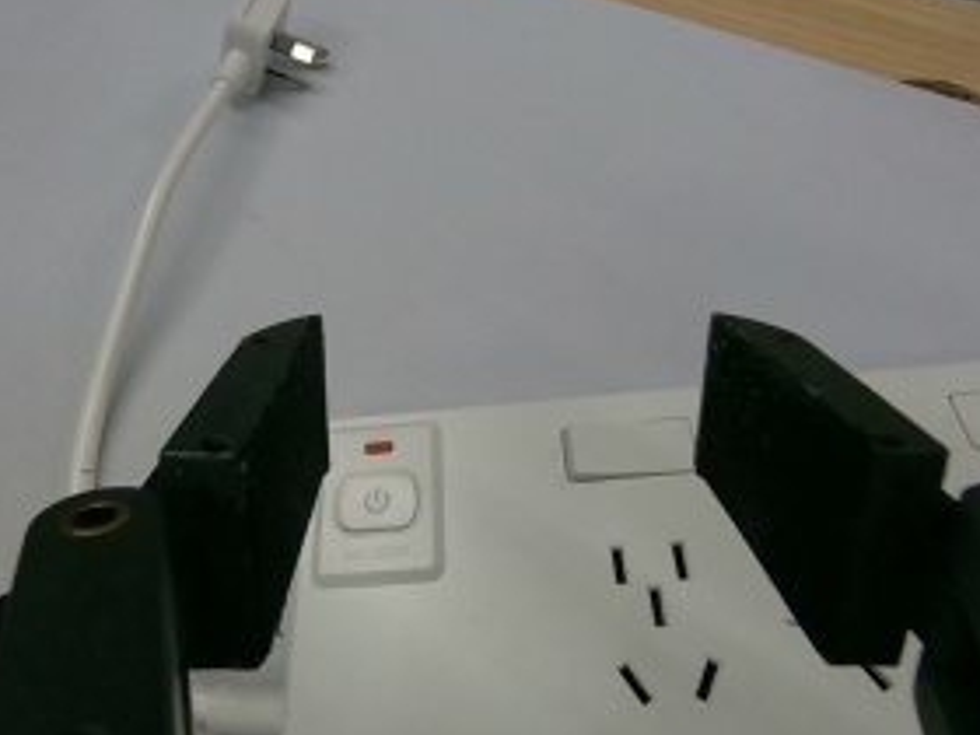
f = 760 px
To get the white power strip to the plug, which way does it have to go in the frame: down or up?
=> up
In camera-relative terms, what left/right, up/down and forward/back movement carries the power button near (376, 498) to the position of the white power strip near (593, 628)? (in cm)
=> right by 4.6, down by 2.1, back by 2.1
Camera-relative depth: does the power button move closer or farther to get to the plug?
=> farther
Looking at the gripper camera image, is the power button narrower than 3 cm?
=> yes
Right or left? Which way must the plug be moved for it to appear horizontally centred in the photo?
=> right
